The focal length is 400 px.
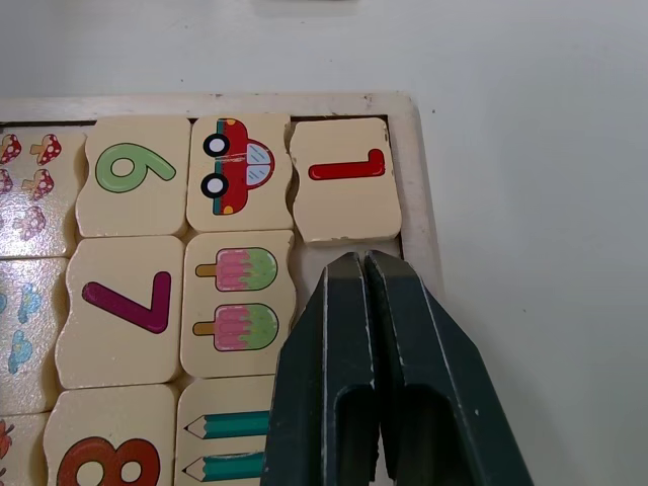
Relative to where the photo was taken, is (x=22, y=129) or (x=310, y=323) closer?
(x=310, y=323)

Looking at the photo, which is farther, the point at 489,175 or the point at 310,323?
the point at 489,175

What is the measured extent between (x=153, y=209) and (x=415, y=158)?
74mm

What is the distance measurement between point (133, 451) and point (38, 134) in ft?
0.296

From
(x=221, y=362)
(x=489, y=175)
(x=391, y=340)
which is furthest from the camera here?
(x=489, y=175)

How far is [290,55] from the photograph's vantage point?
126 millimetres

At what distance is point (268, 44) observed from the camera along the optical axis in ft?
0.418

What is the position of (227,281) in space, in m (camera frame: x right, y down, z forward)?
(-0.024, 0.010, 0.099)

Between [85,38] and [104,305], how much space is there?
0.089 m

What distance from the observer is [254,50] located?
12.6 cm

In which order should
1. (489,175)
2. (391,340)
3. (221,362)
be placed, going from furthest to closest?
(489,175)
(221,362)
(391,340)

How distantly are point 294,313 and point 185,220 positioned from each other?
0.038 meters

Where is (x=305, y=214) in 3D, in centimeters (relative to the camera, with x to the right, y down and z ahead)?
(-0.5, -0.7, 10.6)

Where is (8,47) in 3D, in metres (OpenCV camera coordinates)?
(-0.099, -0.061, 0.123)

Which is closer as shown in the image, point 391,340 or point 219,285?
point 391,340

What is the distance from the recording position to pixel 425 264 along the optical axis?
0.105 meters

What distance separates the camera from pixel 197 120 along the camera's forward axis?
11.3cm

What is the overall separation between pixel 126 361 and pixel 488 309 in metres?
0.091

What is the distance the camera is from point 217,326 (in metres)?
0.096

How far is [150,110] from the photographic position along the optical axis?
0.116 metres

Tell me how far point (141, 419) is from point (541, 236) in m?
0.113

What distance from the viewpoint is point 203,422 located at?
89 millimetres

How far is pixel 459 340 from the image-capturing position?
0.220 feet
